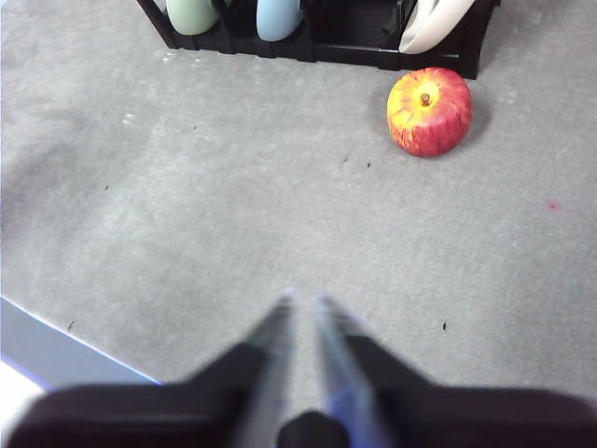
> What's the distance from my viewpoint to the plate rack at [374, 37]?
About 47.1 cm.
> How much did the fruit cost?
I can't tell the fruit's price from the photo.
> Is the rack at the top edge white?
No, the rack at the top edge is black.
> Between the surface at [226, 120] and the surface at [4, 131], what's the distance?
About 34.9 cm.
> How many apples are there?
There is one apple.
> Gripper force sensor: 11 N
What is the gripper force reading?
11 N
